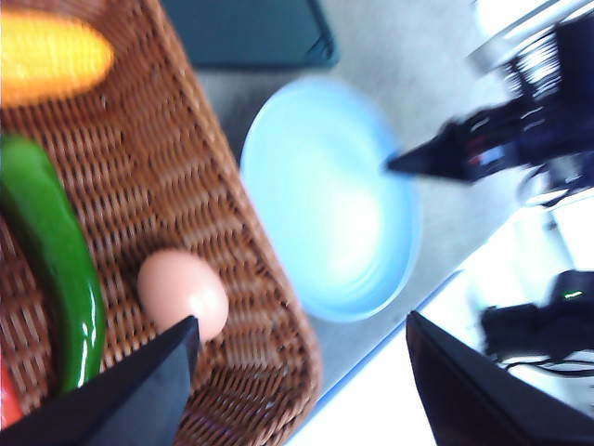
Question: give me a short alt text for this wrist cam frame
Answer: A gripper hovers over a woven basket of toy-like food, with a light blue plate beside it.

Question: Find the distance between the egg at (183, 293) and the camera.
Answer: 231 mm

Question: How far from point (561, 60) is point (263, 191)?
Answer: 236 mm

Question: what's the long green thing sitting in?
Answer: It's in the brown woven basket.

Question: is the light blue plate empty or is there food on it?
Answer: The light blue plate is empty.

